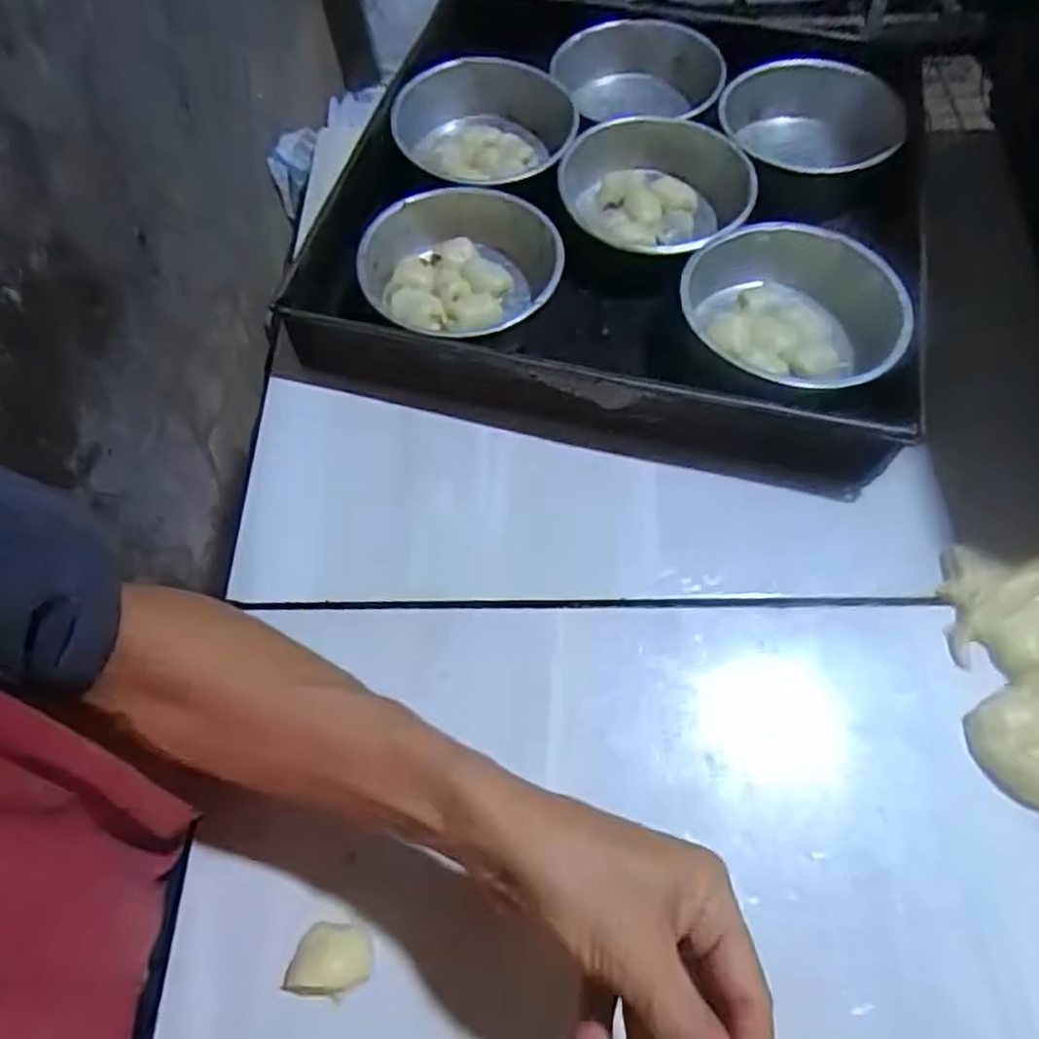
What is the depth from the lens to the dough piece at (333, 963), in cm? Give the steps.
Edge pixels: (285, 970), (372, 970)
True span parallel to the image plane ≈ 4.5 cm
Apparent span = 372 - 285 = 87 px
Focal length ≈ 700 px
Depth = focal length × true span / apparent span = 700 × 4.5 / 87 = 36.2 cm
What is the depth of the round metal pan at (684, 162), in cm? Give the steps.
Edge pixels: (557, 186), (757, 186)
True span parallel to the image plane ≈ 17.0 cm
Apparent span = 757 - 557 = 200 px
Depth = focal length × true span / apparent span = 700 × 17.0 / 200 = 59.5 cm
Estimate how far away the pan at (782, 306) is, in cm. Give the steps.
Edge pixels: (681, 306), (913, 306)
True span parallel to the image plane ≈ 17.5 cm
Apparent span = 913 - 681 = 232 px
Depth = focal length × true span / apparent span = 700 × 17.5 / 232 = 52.8 cm
